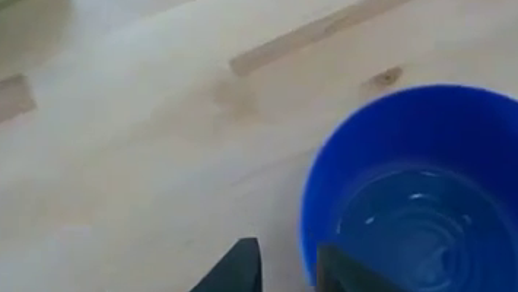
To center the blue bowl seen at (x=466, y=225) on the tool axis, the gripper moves 8.6 cm right and 3.6 cm down.
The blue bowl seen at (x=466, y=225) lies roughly 13.3 cm from the fingertips.
